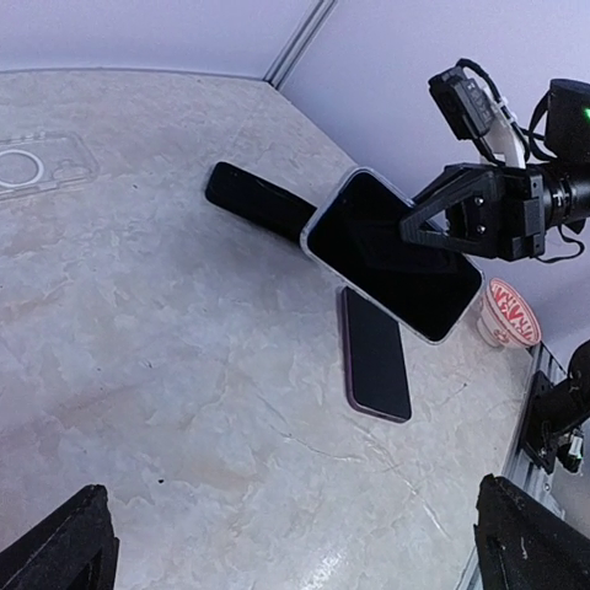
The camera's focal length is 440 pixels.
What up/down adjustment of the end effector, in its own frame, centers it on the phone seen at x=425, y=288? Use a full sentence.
The TCP, moving up or down in the gripper frame to center on the phone seen at x=425, y=288, needs to go 4.9 cm down.
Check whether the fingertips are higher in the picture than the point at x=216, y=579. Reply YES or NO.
YES.
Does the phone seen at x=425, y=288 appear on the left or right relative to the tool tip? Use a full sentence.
For alignment with the phone seen at x=425, y=288, the direction of travel is right.
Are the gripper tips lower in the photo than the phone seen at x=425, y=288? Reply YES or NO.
YES.
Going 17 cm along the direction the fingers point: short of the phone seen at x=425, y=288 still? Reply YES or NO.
YES
